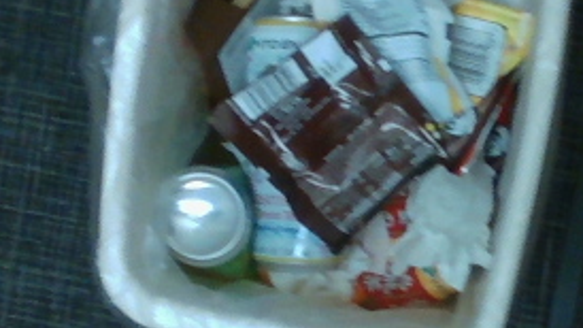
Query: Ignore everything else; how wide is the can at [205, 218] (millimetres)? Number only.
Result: 50
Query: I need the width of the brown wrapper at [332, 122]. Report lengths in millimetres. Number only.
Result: 91
